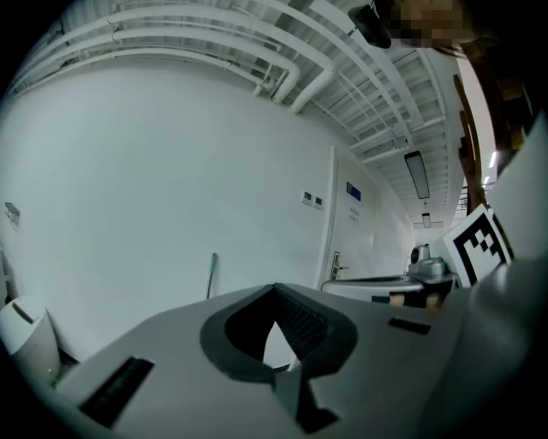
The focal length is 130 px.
the surface at (332, 197) further than 80 inches from cam
Answer yes or no.
=> No.
the surface at (327, 136) further than 70 inches from cam
Answer yes or no.
=> No.
the surface at (211, 255) further than 16 inches from cam
Answer yes or no.
=> Yes.
the handle at pixel (212, 275) further than 30 inches from cam
Answer yes or no.
=> No.
the surface at (215, 217) further than 10 inches from cam
Answer yes or no.
=> Yes.
